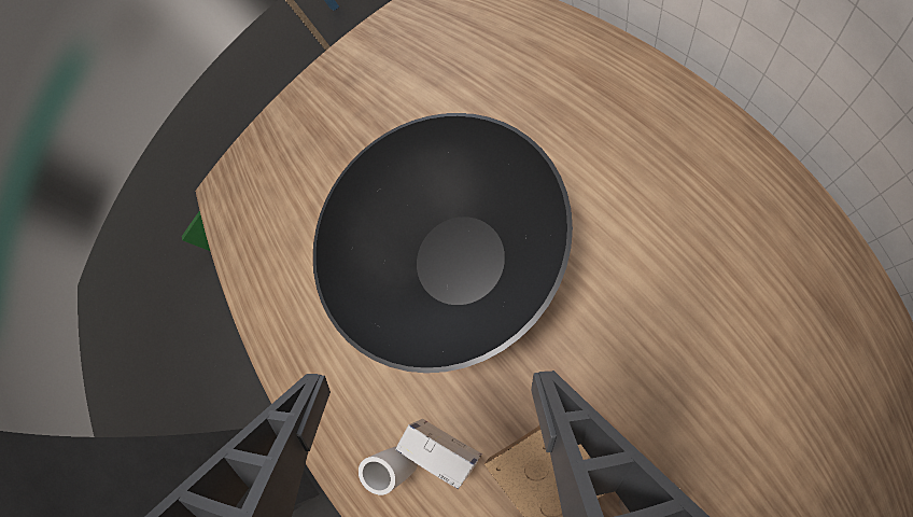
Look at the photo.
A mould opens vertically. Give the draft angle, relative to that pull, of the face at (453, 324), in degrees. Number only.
43

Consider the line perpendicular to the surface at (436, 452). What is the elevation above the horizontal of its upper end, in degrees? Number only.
90

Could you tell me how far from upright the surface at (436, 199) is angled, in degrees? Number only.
43

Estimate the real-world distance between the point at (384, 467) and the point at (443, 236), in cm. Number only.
24.3

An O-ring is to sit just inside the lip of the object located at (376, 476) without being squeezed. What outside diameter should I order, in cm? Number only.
2.8

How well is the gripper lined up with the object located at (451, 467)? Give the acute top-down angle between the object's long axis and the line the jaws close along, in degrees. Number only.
30

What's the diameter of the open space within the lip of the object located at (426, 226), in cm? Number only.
20.4

